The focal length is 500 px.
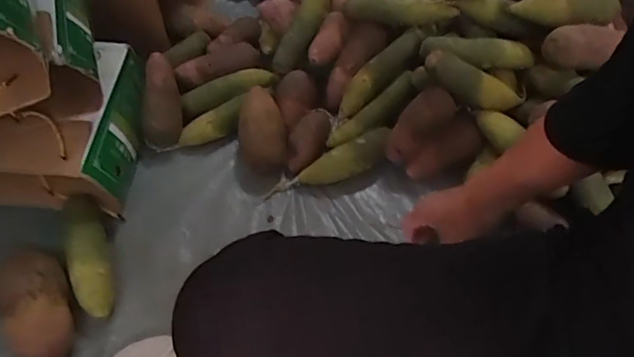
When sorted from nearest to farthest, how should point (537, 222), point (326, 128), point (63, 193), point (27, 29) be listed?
point (27, 29)
point (537, 222)
point (63, 193)
point (326, 128)

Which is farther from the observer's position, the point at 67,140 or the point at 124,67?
the point at 124,67

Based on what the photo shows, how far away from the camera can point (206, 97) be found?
98.5 centimetres

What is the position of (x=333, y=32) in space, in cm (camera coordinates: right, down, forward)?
(3.2, -28.2, 95.7)

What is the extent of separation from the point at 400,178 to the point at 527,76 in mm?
297

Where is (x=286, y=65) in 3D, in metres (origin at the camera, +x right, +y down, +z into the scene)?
(-0.061, -0.227, 1.001)

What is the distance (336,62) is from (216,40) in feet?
0.866

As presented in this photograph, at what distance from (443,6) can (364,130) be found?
0.881ft

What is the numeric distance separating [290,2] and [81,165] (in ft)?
1.726

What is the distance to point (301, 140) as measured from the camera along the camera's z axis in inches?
35.81

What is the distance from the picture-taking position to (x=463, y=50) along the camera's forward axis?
858mm

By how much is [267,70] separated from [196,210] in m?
0.309

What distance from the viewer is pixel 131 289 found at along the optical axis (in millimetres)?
852

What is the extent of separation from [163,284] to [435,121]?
1.773 ft

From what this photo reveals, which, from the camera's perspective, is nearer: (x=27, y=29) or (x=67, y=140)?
(x=27, y=29)

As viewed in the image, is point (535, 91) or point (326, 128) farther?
point (326, 128)

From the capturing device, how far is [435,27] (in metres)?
0.930

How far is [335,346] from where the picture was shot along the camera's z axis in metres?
0.360

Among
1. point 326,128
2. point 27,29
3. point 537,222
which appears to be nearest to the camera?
point 27,29

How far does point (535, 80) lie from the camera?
877 mm

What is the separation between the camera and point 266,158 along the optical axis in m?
0.887

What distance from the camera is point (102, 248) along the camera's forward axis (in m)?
0.796

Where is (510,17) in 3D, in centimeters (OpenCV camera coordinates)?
(34.7, -28.7, 87.1)
